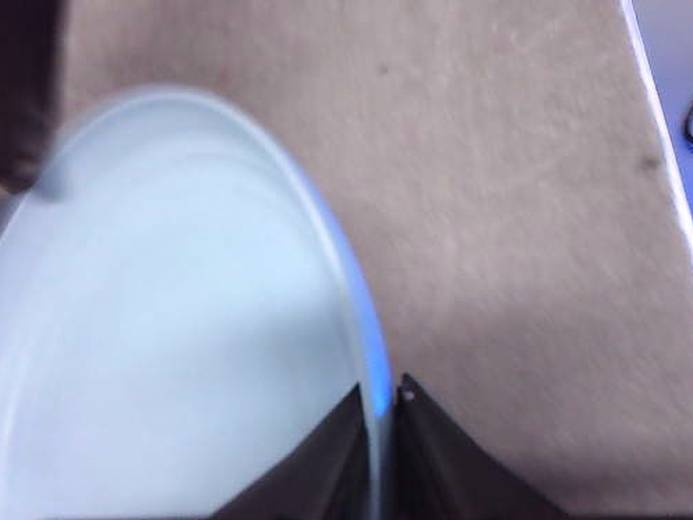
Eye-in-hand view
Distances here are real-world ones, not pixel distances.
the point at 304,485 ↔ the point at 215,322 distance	11 centimeters.
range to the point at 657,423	24 centimeters.
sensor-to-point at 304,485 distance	9 centimeters.
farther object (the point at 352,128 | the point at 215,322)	The point at 352,128.
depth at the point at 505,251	30 centimeters.
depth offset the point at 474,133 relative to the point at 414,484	22 centimeters.
